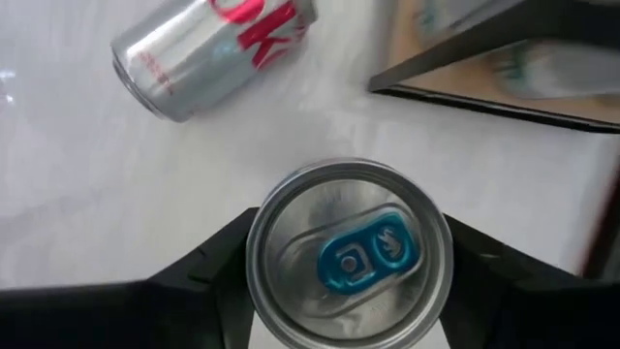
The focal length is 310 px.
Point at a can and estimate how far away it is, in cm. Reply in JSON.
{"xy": [350, 258], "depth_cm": 7.7}
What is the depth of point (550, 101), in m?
0.210
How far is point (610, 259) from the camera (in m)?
0.281
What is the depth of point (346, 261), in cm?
7.7
